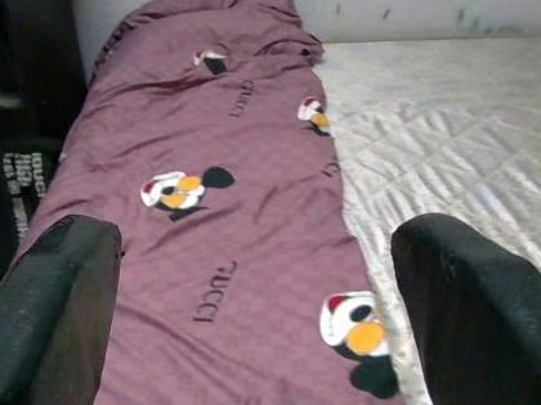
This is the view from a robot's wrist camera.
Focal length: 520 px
Range to point (336, 243)?
approx. 66.5 cm
Which one is deeper in the image, point (119, 201) or point (448, 81)?
point (448, 81)
What depth does the camera see point (466, 239) at?
approx. 8.7 cm
Who is nearer to the camera, point (492, 331) or point (183, 143)?
point (492, 331)
How far off is point (30, 203) from whoever took this picture?
approx. 108.3 cm
How far is point (119, 201) away from point (466, 239)?
approx. 70.4 cm
Report the point-to-point distance between point (30, 203) and point (492, 331).
approx. 115.0 cm
